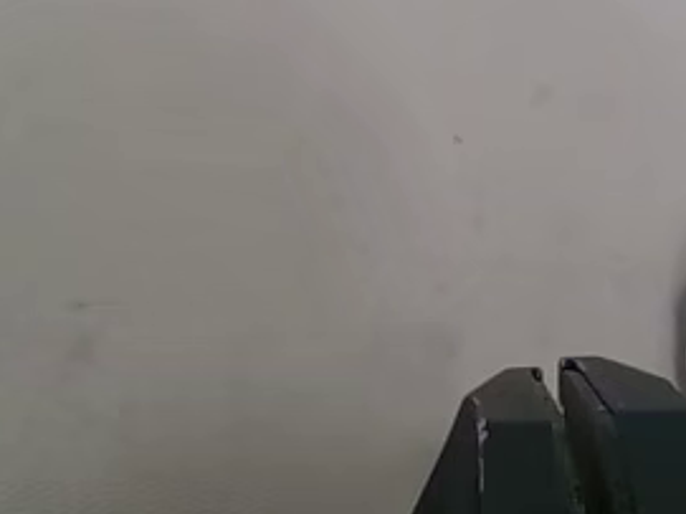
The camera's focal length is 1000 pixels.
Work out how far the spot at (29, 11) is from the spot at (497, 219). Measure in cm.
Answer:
8
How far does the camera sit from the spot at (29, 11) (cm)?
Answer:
14
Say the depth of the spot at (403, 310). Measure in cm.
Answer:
15
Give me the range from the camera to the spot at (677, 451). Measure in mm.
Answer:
73
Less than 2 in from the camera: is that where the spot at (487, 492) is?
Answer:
no
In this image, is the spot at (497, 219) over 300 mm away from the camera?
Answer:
no
